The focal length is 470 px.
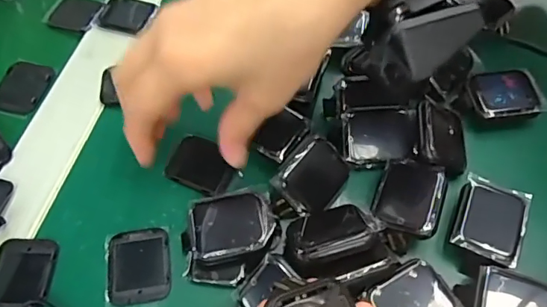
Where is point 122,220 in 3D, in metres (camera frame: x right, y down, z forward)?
(-0.088, 0.039, 0.276)

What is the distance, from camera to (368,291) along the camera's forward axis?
236 mm

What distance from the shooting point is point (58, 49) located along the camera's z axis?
40.0cm

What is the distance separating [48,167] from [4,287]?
74mm

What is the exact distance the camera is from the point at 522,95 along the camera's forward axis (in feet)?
0.96

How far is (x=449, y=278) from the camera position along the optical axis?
0.26 m

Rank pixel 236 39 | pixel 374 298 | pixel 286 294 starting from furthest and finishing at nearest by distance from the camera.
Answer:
pixel 374 298, pixel 236 39, pixel 286 294

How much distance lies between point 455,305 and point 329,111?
139 millimetres

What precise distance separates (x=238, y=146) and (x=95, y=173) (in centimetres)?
9.7

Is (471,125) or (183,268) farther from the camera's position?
(471,125)

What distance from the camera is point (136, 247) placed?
26.6 centimetres

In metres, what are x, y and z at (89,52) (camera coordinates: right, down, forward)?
(-0.131, -0.071, 0.338)

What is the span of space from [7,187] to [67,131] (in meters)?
0.05

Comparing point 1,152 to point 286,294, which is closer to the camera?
point 286,294

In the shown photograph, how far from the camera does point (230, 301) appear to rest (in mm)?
246

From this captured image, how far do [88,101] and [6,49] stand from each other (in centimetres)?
11.8

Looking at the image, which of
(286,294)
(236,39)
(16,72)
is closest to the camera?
(286,294)

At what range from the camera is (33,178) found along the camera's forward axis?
0.29 m

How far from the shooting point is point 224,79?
219 millimetres

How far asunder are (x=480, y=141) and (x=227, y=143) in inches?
6.19

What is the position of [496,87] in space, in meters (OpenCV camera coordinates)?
(0.142, -0.042, 0.299)

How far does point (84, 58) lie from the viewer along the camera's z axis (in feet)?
1.10

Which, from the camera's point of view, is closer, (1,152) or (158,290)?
(158,290)
